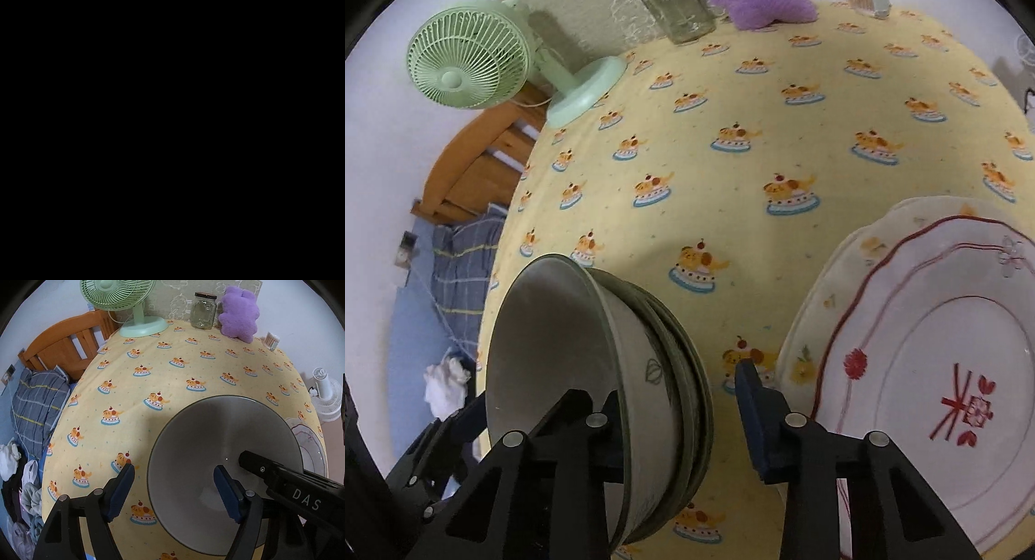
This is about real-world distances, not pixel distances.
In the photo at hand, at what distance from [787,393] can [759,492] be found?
0.081 metres

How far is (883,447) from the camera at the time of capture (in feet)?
0.188

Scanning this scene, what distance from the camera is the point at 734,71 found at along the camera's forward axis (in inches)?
9.56

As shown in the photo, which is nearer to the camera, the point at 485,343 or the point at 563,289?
the point at 563,289

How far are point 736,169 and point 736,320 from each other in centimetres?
11.4

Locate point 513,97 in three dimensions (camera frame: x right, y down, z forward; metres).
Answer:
(-0.376, -0.399, 0.420)

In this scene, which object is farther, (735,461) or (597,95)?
(597,95)

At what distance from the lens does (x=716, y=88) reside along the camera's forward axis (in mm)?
245

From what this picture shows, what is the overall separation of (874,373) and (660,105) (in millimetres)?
315

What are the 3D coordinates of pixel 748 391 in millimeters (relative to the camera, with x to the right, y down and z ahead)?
(21, 40, 93)

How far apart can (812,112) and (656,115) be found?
0.534 feet

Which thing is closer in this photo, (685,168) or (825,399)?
(825,399)

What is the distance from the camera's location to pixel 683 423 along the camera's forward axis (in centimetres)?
8.5

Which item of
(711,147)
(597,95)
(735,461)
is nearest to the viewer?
(735,461)

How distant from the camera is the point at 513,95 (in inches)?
11.63

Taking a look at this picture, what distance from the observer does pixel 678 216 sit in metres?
0.212

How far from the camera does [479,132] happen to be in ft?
1.637

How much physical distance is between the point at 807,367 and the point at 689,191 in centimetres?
16.0

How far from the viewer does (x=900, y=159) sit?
0.483 ft

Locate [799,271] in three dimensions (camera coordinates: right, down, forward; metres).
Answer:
(0.066, -0.006, 0.161)

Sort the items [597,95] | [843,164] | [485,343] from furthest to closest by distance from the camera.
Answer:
[597,95]
[485,343]
[843,164]

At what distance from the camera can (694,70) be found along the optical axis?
27.3 cm

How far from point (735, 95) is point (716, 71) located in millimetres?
65
